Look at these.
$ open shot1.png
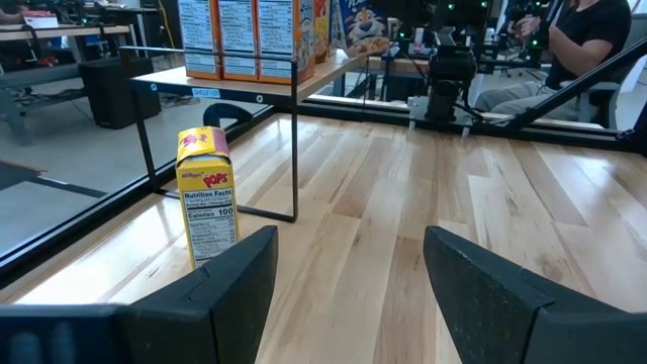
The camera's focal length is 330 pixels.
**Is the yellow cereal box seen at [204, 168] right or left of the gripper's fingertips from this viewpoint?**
Left

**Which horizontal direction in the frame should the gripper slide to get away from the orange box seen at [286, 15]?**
Right

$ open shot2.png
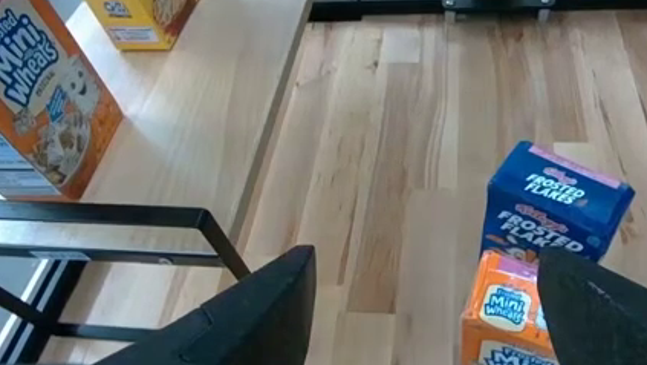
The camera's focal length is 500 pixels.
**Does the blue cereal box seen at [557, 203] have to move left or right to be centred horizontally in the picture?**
Left

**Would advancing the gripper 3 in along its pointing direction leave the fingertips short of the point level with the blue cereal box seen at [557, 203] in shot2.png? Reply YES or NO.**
YES

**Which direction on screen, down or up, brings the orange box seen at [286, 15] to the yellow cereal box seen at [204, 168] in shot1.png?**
Down

